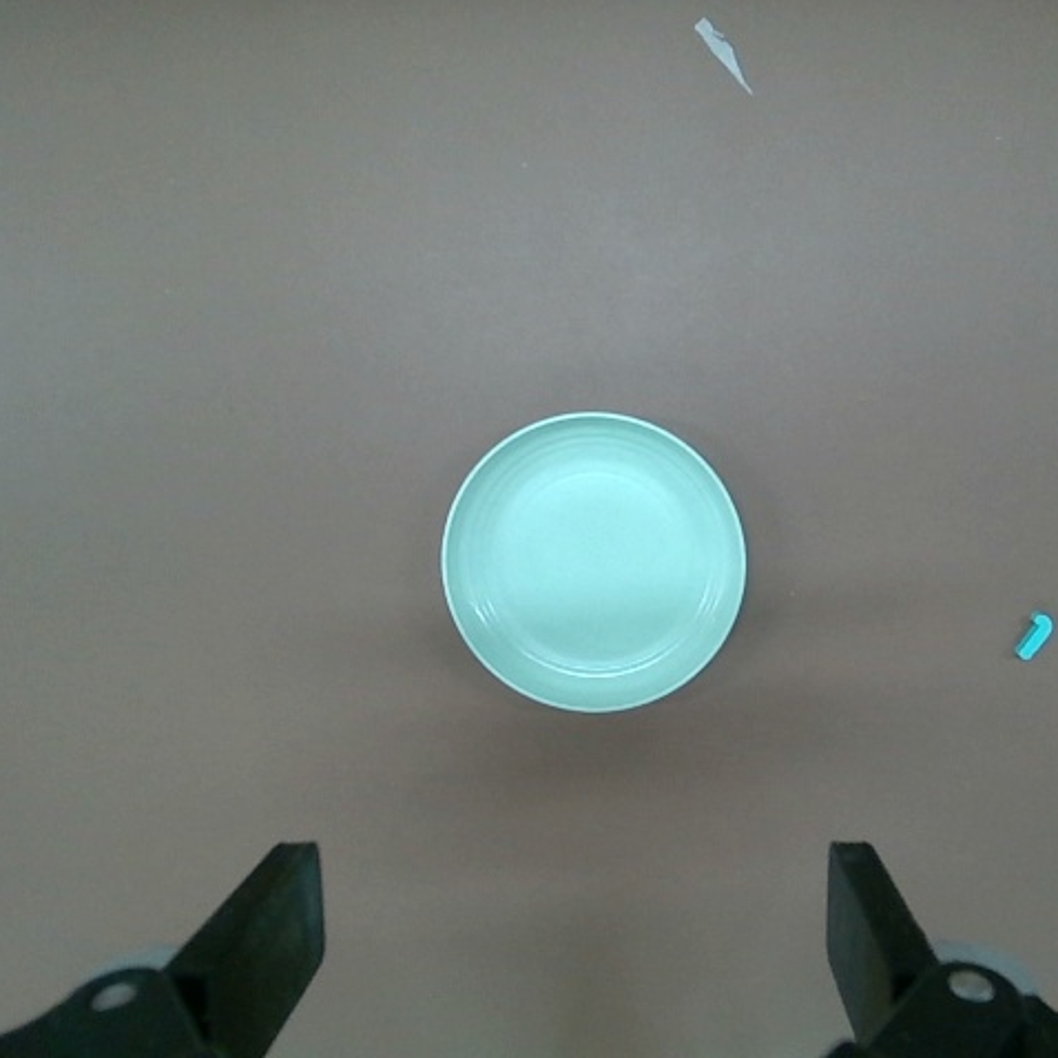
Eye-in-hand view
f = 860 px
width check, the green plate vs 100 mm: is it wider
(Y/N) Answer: Y
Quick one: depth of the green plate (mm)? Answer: 575 mm
